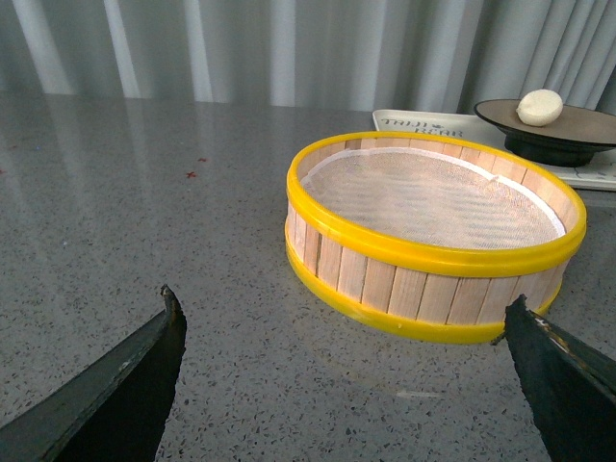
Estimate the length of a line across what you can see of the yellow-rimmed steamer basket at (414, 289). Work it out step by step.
Physical size ~ 17.8 cm
Edge pixels: (289, 204), (564, 269)
Size in pixels = sqrt((564 - 289)**2 + (269 - 204)**2) = 283 px
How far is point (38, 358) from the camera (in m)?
0.214
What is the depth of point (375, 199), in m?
0.340
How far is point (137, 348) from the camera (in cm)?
7.8
